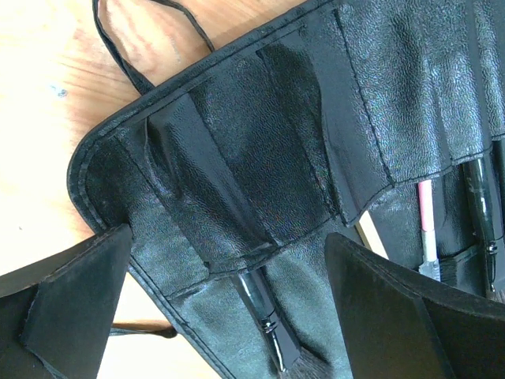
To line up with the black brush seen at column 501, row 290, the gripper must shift right.
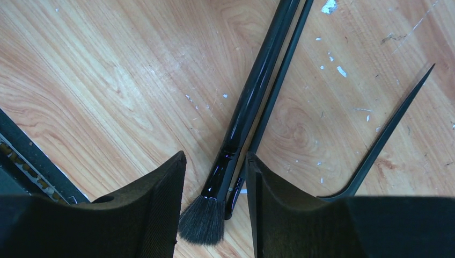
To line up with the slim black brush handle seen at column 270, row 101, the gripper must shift right.
